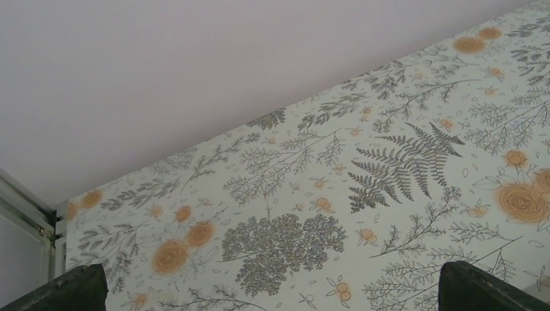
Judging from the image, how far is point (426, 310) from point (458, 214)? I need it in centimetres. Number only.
10.4
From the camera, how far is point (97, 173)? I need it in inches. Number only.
19.0
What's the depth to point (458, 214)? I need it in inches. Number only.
14.0
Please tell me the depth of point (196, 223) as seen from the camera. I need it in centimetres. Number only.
40.7
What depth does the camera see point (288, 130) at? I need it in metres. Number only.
0.474
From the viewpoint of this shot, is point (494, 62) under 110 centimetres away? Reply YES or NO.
YES.
